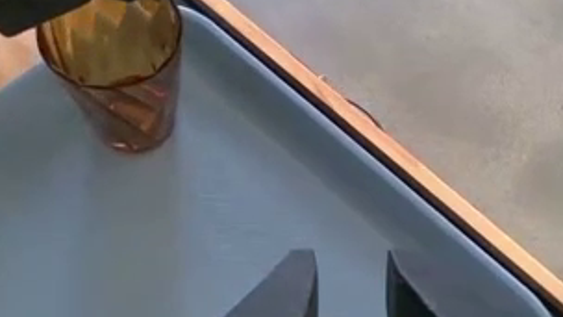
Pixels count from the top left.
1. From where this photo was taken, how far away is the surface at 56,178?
17.9 inches
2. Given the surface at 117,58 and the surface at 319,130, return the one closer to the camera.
the surface at 117,58
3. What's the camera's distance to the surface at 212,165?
18.5 inches
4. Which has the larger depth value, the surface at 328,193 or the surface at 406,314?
the surface at 328,193
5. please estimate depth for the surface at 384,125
59.1 inches
